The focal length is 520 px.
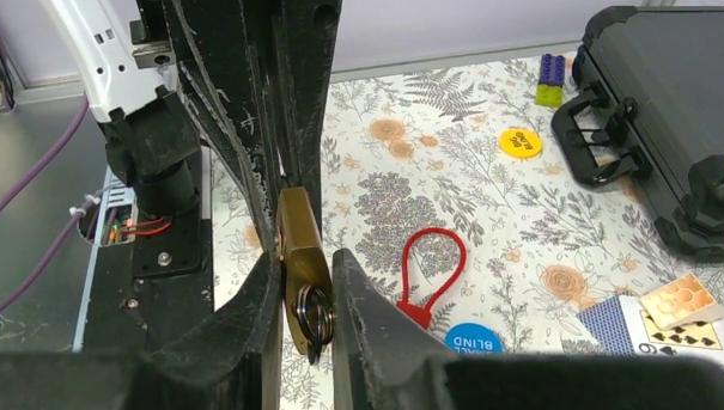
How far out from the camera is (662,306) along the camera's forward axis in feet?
1.60

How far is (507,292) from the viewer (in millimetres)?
507

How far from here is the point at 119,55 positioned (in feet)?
1.42

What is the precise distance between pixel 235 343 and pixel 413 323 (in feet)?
0.10

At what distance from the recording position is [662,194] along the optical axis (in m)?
0.54

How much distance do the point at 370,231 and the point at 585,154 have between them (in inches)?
10.37

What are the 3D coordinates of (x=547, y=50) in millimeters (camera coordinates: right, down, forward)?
(284, -239, 826)

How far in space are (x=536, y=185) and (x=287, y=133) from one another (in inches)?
19.45

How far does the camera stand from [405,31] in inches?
32.65

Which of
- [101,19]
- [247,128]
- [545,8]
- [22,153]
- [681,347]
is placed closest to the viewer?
[247,128]

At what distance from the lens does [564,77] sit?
2.351 feet

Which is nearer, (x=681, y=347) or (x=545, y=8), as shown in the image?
(x=681, y=347)

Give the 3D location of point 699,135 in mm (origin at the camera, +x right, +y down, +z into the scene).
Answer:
(311, -65, 508)

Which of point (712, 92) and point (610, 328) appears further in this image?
point (712, 92)

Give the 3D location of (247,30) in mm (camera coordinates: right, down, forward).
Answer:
(-33, -50, 145)

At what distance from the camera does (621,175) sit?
1.869ft

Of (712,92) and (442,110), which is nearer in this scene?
(712,92)

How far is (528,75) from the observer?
750 millimetres

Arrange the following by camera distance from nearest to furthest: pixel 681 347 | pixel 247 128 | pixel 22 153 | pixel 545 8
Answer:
pixel 247 128 → pixel 681 347 → pixel 22 153 → pixel 545 8

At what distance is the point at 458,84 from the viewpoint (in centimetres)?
73.6

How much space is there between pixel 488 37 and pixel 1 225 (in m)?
0.76

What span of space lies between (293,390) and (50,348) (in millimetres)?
230

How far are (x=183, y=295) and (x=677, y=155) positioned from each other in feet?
1.60
